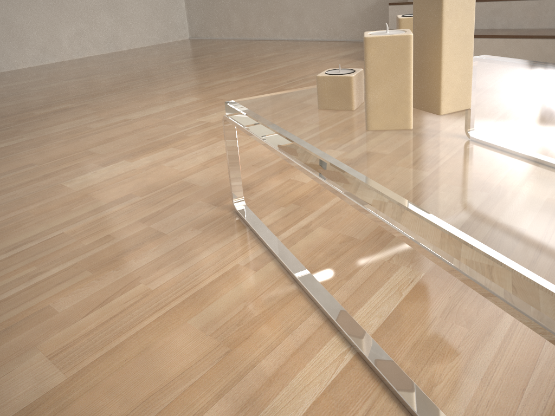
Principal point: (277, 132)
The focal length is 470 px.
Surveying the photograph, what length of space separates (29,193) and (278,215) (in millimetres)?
683

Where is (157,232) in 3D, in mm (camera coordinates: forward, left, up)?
(975, 247, -205)

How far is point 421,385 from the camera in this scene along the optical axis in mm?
561

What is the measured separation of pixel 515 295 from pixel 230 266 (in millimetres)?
556

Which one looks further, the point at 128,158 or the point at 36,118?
the point at 36,118

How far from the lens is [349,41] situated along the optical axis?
3564 mm

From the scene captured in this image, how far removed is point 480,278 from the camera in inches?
15.1

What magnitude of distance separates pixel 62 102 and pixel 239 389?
2.04 m

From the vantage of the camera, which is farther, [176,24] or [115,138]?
[176,24]

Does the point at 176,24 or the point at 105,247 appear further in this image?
the point at 176,24

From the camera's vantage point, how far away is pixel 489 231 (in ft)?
1.34

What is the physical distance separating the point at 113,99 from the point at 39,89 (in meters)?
0.74

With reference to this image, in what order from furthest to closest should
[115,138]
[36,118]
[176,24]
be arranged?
[176,24]
[36,118]
[115,138]

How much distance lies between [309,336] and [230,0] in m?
3.97

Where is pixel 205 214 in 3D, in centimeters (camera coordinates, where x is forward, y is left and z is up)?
(103, 16, -18)

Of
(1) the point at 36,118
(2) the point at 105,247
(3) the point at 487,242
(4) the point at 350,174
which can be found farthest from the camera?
(1) the point at 36,118

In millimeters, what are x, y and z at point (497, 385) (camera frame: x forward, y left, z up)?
(553, -257, -296)

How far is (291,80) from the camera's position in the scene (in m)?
2.36

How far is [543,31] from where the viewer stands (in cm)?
220

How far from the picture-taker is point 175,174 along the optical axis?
4.19 ft

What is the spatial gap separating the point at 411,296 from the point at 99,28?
3952 millimetres

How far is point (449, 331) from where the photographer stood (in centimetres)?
64

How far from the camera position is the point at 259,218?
1.00 metres
